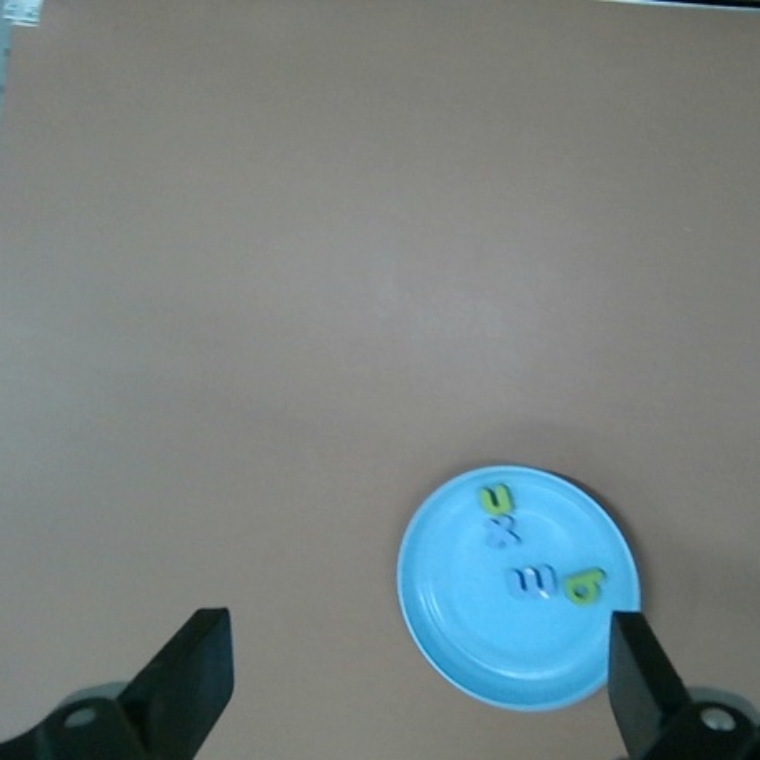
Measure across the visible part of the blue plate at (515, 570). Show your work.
Physical size ≈ 19.7 cm
Edge pixels: (467, 691), (563, 480)
Size in the image = √((563 − 467)² + (691 − 480)²) = 232 px
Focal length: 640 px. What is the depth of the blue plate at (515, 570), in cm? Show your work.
Distance = focal length × physical size ÷ size in the image = 640 × 19.7 ÷ 232 = 54.3 cm
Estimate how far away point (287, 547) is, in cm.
61.1
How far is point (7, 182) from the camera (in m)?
0.702
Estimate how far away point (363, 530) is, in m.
0.587
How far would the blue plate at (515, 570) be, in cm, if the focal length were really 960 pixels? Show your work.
Distance = focal length × physical size ÷ size in the image = 960 × 19.7 ÷ 232 = 81.5 cm
